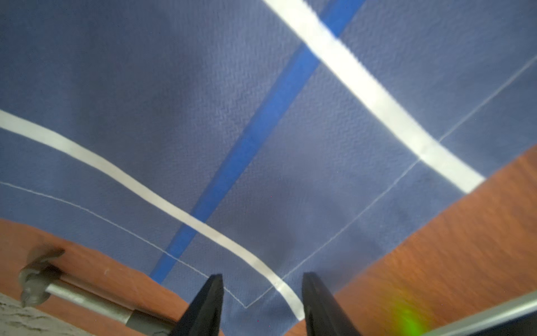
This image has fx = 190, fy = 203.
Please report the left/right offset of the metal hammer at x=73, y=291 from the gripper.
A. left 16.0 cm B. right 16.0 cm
A.
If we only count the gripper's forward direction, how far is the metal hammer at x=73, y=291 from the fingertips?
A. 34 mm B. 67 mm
A.
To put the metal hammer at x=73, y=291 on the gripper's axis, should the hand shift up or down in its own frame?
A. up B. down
B.
